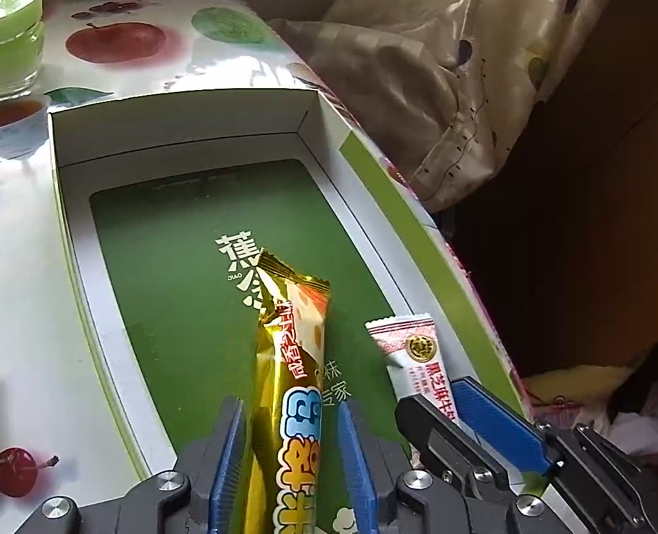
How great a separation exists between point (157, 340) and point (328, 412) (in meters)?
0.074

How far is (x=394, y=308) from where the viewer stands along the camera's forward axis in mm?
188

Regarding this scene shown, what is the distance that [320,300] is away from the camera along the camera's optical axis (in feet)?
0.496

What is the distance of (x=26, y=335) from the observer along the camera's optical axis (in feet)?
0.358

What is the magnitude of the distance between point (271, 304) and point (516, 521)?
0.354 ft

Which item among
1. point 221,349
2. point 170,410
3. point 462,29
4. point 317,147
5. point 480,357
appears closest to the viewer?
point 170,410

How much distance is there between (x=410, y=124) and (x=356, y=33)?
16.1 cm

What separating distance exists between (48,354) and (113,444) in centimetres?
4.3

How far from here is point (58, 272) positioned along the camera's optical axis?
127mm

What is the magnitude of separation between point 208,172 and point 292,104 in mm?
65

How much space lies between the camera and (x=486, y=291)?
0.915 m

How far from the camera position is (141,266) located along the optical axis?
0.143 m

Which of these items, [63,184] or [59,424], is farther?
[63,184]

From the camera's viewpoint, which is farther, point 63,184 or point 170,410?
point 63,184

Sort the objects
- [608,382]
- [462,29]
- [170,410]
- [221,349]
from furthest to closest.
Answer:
1. [608,382]
2. [462,29]
3. [221,349]
4. [170,410]

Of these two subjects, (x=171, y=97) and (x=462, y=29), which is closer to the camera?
(x=171, y=97)

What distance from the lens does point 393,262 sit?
0.197 m

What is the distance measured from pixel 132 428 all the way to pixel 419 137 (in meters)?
0.534

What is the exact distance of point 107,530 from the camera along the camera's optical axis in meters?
0.055

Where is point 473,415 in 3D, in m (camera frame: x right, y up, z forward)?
(0.066, -0.064, 0.151)

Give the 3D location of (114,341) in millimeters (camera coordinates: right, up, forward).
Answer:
(-79, -26, 122)

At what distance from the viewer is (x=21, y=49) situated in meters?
0.145

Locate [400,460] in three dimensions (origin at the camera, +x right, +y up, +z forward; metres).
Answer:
(0.019, -0.047, 0.084)
